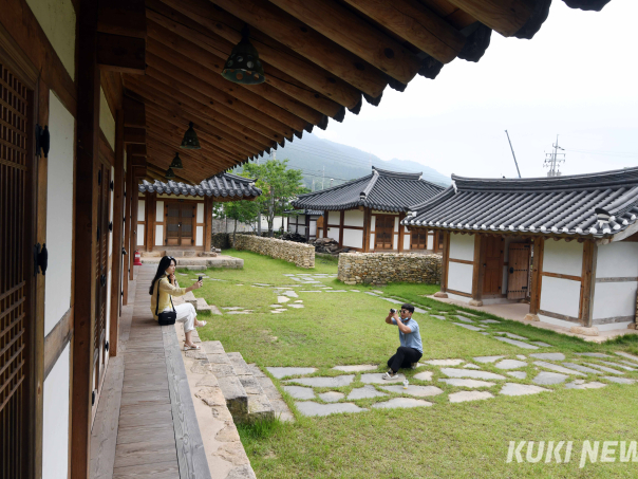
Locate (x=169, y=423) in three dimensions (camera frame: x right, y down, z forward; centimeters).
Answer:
(-109, 133, 320)

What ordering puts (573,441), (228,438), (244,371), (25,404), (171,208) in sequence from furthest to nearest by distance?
(171,208) → (244,371) → (573,441) → (228,438) → (25,404)

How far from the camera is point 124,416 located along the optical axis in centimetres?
328

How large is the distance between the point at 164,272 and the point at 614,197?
8830mm

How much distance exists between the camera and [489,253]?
11.4m

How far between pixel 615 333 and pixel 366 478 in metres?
7.76

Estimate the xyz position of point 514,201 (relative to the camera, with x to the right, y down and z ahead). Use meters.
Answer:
(4.96, -0.96, 11.23)

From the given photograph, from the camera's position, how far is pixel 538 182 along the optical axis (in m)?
11.1

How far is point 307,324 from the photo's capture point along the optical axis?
8.51 m

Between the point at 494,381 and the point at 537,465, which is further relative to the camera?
the point at 494,381

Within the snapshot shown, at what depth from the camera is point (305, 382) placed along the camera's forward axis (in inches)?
220

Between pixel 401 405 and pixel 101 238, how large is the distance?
3.60 meters

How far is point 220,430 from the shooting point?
359 centimetres

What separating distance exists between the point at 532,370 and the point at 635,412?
1.50 meters

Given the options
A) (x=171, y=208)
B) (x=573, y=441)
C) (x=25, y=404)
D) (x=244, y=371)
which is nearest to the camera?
(x=25, y=404)

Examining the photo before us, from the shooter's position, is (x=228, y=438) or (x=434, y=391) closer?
(x=228, y=438)

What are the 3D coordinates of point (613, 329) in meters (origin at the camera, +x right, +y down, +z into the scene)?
(6.11, 1.87, 9.22)

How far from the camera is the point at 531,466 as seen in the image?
391 cm

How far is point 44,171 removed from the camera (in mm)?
1601

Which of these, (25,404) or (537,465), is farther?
(537,465)

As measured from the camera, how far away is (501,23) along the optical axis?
157 cm

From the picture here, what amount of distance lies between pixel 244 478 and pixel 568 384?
16.5 feet

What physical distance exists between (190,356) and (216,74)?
3.60 meters
